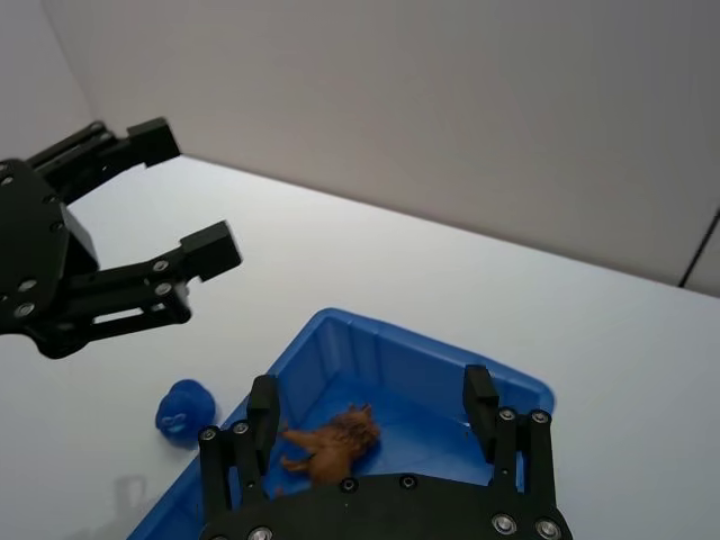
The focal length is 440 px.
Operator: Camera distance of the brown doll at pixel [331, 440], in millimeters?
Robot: 306 mm
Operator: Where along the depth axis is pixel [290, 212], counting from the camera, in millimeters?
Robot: 588 mm
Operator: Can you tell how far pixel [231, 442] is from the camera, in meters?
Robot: 0.145 m
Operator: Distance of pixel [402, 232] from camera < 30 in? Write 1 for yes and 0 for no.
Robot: 1
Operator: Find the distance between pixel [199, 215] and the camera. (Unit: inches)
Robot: 23.7 in
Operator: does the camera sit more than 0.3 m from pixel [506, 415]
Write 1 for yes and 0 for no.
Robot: 0
